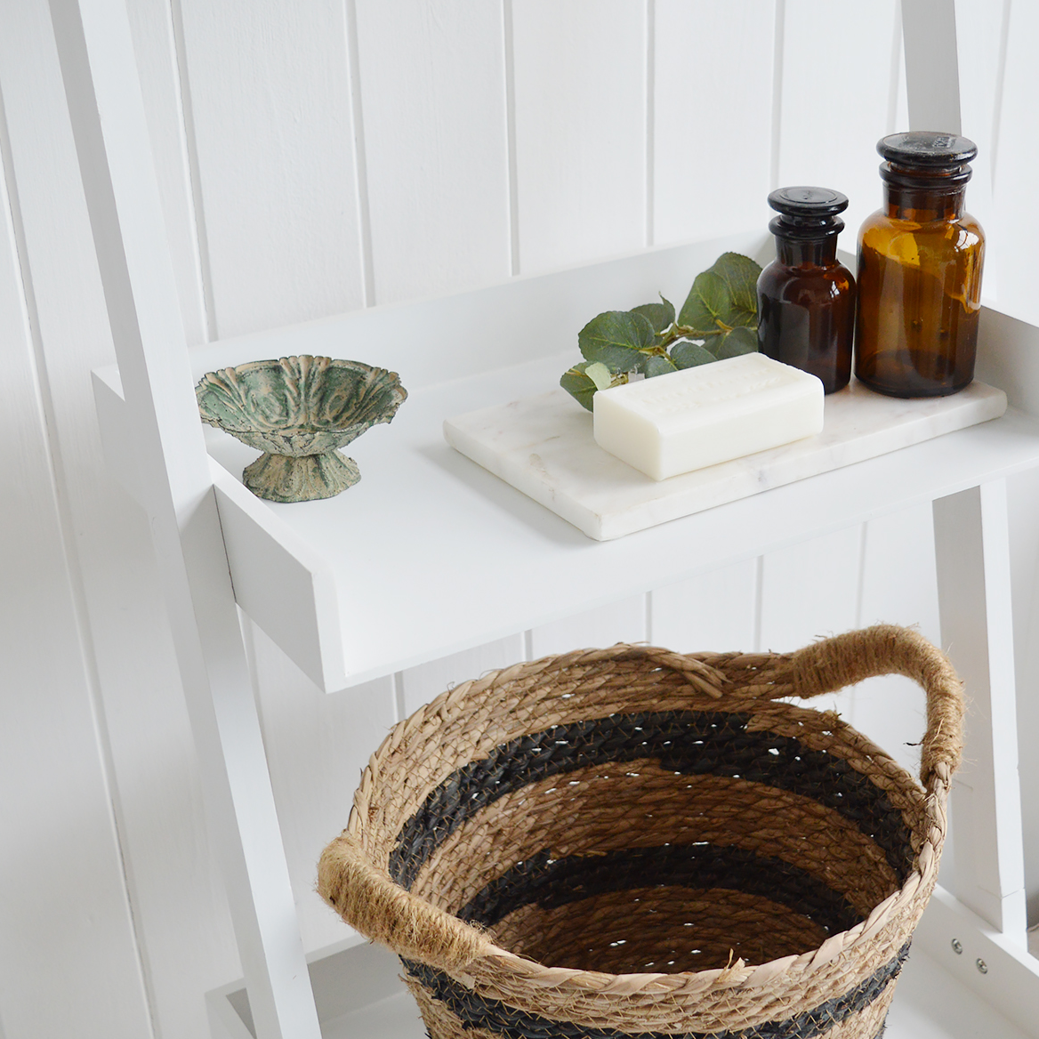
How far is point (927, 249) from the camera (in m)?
0.81
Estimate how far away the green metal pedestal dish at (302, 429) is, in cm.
75.0
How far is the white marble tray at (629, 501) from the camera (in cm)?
76.7
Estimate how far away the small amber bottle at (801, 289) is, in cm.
80.3
